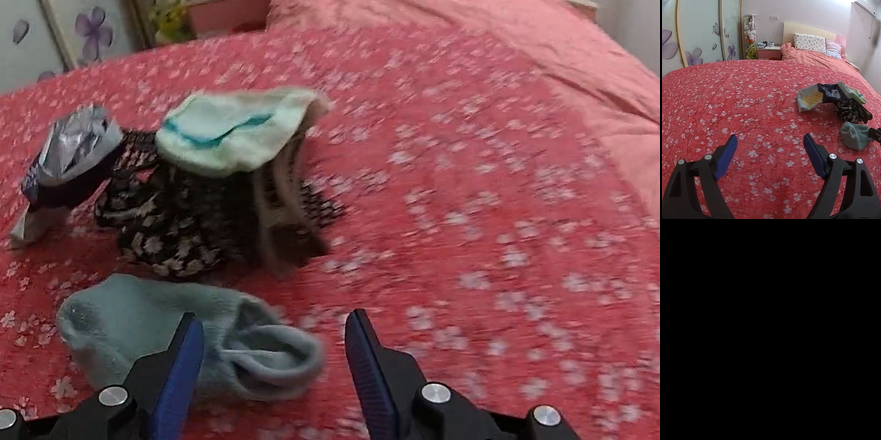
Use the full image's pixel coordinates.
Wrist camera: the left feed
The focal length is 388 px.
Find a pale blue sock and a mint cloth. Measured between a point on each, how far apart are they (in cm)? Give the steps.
Pale blue sock: pixel (136, 321), depth ≈ 14.2 cm
Mint cloth: pixel (233, 132), depth ≈ 16.6 cm
Gap across the image ≈ 8.7 cm
Depth gap = 16.6 − 14.2 = 2.4 cm
Straight-line distance = √(gap across the image² + depth gap²) = √(8.7² + 2.4²) = 9.0 cm
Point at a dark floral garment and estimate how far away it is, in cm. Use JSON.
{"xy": [183, 219], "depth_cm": 16.5}
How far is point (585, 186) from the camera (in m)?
0.181
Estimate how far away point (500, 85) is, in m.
0.265
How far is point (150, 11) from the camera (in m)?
1.805
